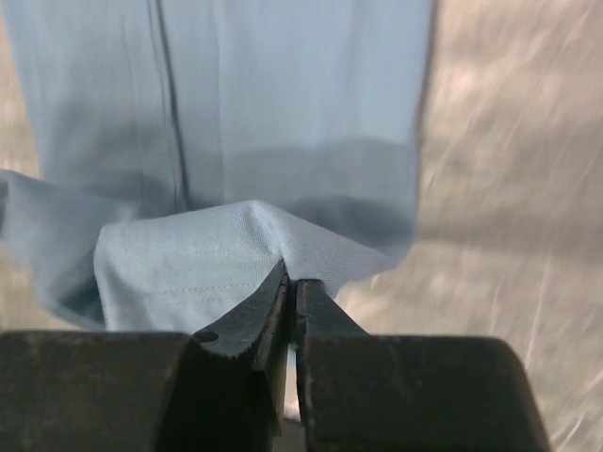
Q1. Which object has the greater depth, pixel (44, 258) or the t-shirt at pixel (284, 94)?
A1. That would be the t-shirt at pixel (284, 94).

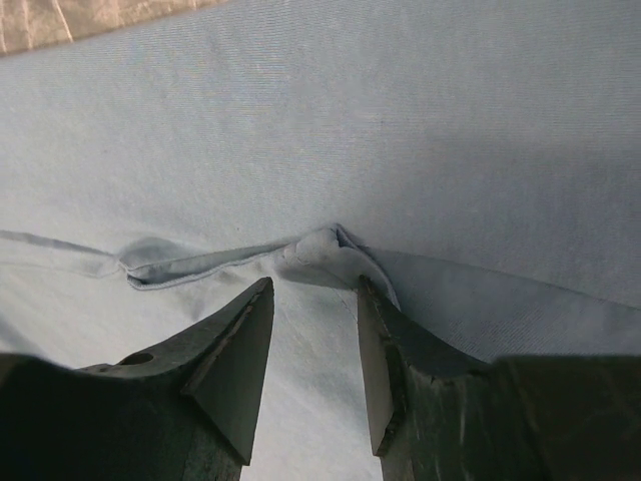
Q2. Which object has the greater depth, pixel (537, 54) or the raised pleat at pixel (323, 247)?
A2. That would be the raised pleat at pixel (323, 247).

